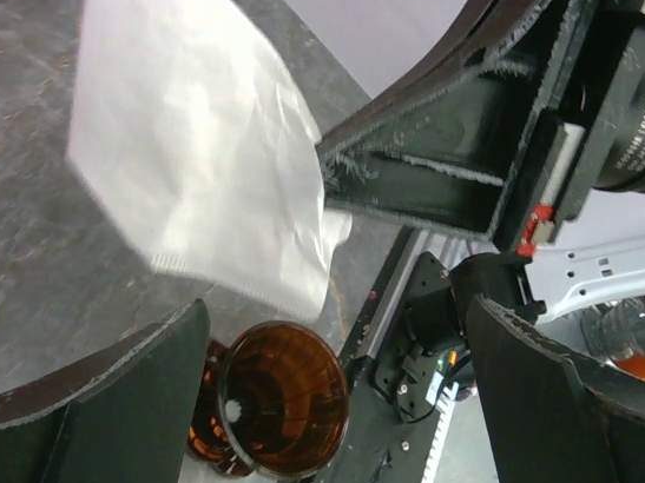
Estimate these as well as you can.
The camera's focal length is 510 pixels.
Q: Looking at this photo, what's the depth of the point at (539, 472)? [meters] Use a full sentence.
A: Looking through the camera, the point at (539, 472) is about 0.094m away.
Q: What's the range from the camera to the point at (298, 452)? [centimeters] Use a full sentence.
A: The depth of the point at (298, 452) is 35.6cm.
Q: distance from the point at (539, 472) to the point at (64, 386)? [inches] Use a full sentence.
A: The distance from the point at (539, 472) to the point at (64, 386) is 3.4in.
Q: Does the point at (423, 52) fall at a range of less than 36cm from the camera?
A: No.
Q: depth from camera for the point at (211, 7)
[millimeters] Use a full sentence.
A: The camera sees the point at (211, 7) at a depth of 151mm.
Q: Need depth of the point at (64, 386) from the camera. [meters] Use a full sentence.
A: In camera coordinates, the point at (64, 386) has a depth of 0.085m.
